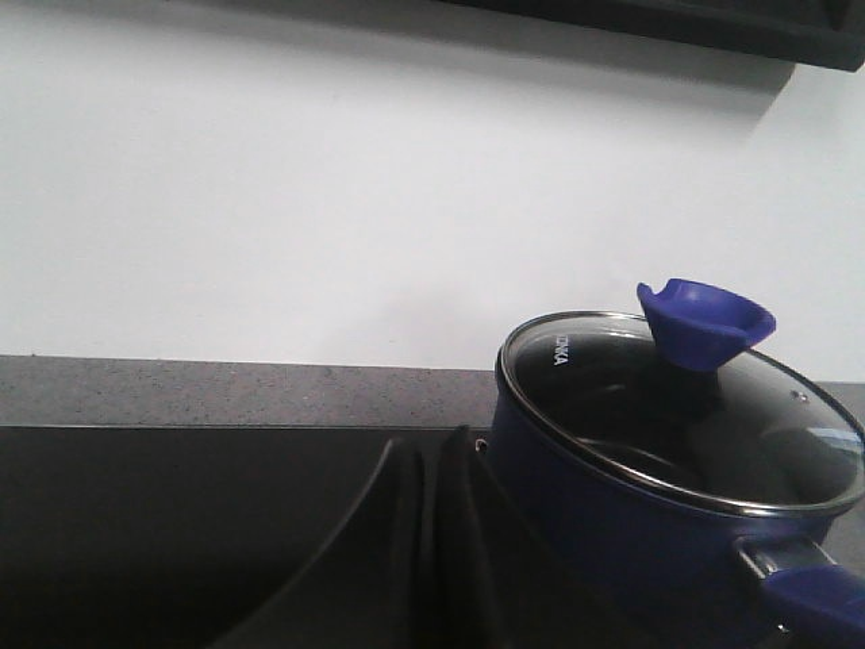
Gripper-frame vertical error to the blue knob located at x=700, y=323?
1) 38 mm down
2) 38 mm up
1
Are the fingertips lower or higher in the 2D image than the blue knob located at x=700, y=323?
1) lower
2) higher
1
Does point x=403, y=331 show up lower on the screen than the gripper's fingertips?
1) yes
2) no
2
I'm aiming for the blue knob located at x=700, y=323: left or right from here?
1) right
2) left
1
